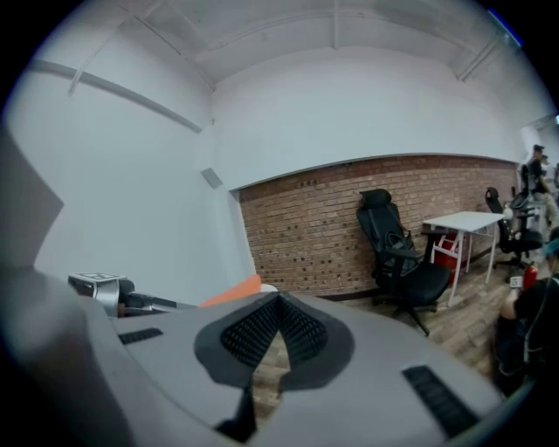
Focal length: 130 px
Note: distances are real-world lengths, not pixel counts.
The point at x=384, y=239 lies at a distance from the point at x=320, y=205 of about 0.65 m.
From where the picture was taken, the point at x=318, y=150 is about 1.06 m away.
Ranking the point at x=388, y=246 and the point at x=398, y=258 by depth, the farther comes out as the point at x=388, y=246.
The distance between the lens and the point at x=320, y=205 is 1.26 m.
